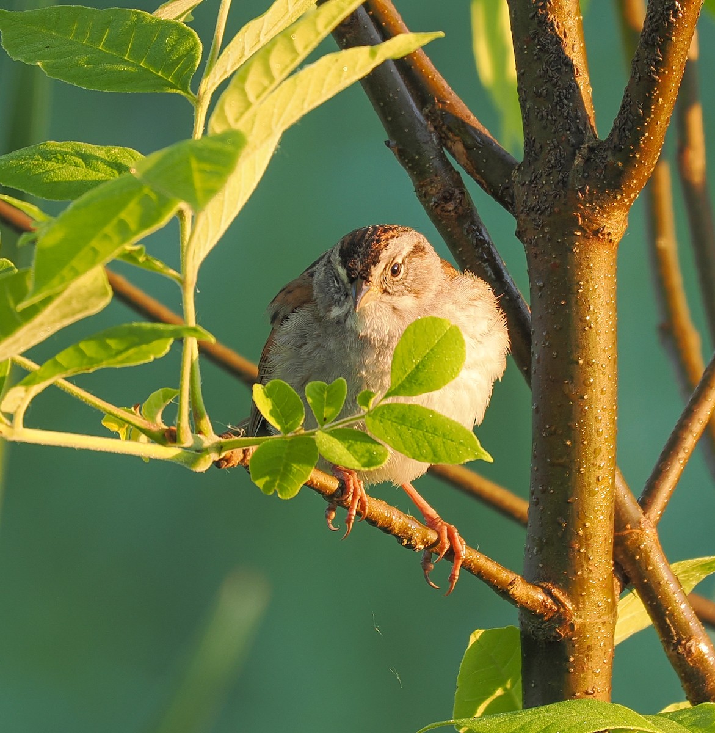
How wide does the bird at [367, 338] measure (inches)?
Roughly 2.4 inches.
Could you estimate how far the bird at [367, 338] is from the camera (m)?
0.327 meters from the camera.
